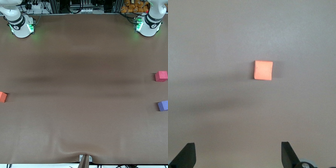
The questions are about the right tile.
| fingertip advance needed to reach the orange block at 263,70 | 369 mm |
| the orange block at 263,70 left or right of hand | right |
